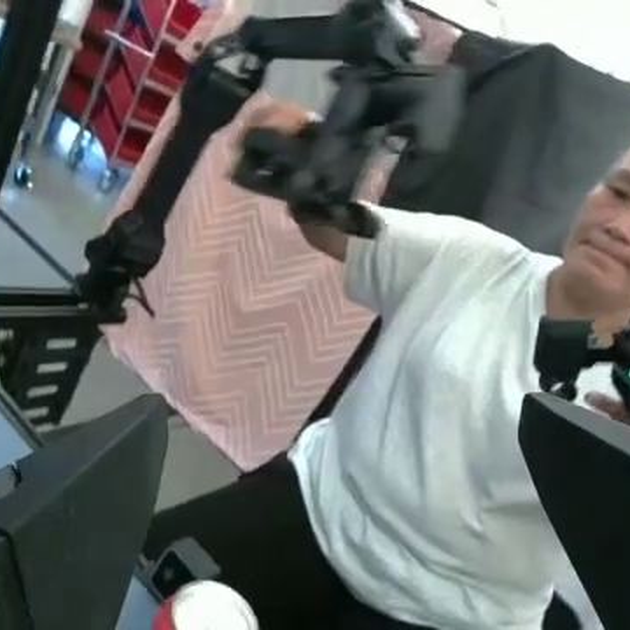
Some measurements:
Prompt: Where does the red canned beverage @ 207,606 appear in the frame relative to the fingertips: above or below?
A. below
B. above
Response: A

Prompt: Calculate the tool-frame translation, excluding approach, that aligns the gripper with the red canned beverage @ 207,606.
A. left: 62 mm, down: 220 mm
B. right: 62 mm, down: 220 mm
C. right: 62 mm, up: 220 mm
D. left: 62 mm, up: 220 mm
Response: A

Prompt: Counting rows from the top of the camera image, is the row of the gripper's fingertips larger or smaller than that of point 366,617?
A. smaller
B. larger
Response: A

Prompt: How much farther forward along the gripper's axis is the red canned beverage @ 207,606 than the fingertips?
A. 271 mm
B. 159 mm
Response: B

